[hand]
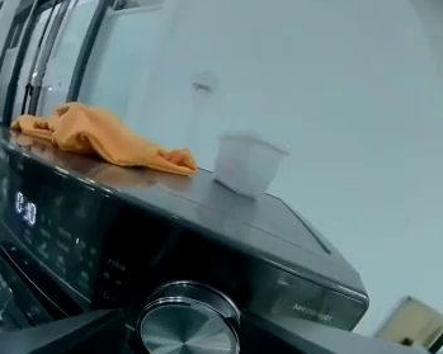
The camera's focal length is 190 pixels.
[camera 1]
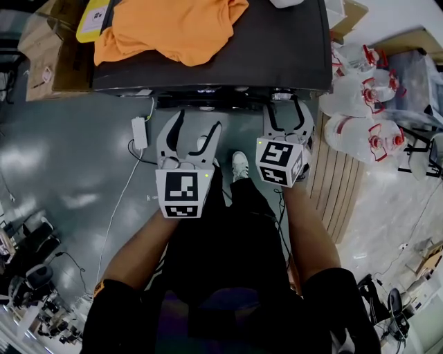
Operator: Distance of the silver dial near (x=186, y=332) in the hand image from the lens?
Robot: 83 mm.
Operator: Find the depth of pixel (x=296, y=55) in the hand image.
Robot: 821 mm.
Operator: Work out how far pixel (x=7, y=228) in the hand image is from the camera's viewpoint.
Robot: 129 mm.
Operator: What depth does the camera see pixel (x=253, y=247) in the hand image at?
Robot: 104 mm.
